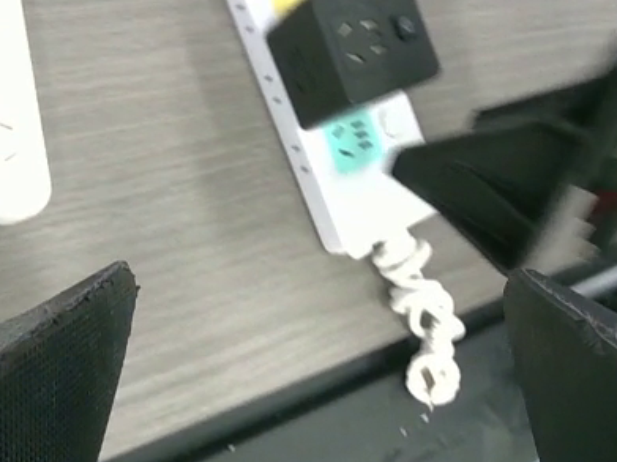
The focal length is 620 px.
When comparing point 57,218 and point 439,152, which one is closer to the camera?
point 439,152

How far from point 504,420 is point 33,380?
38.9 centimetres

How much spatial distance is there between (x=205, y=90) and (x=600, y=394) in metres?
0.289

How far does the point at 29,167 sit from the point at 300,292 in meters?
0.162

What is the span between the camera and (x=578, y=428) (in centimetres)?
10.9

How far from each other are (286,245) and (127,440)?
0.438ft

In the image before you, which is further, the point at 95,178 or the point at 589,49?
the point at 589,49

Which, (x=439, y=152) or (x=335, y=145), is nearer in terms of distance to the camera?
(x=439, y=152)

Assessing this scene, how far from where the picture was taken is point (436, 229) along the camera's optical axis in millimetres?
417

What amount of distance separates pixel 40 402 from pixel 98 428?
2.9cm

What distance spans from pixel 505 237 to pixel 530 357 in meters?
0.124

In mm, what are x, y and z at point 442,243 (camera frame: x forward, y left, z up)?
(418, -91, -8)

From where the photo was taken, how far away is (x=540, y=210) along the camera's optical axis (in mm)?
237

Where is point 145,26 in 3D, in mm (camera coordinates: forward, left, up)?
(334, 88, 111)

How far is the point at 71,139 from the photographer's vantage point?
31.6 cm

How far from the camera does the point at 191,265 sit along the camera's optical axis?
340 mm

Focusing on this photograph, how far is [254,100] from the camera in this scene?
0.361m

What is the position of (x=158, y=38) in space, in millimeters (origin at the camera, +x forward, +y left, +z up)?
(337, 81, 105)

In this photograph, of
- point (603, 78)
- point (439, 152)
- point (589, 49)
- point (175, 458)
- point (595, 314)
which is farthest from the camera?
point (589, 49)

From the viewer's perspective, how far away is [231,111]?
0.354 metres

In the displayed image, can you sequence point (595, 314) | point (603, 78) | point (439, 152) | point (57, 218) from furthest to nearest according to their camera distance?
point (57, 218) > point (439, 152) > point (603, 78) > point (595, 314)

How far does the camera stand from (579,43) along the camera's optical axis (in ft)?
1.608

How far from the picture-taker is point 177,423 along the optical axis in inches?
13.12
